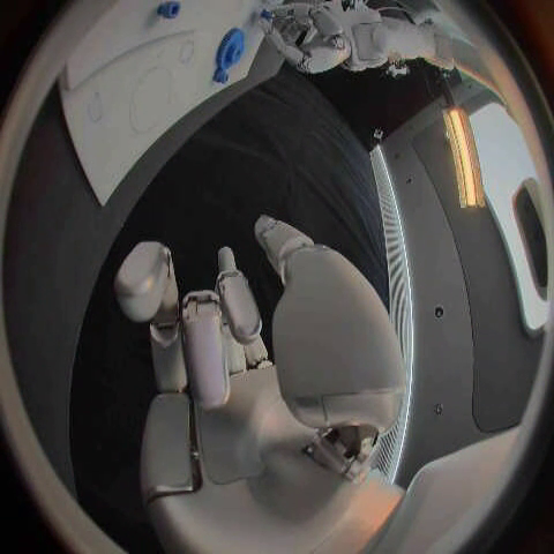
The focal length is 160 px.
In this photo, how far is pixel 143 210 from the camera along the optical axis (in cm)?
16.6

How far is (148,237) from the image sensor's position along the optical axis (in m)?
0.169

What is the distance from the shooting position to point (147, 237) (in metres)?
0.169
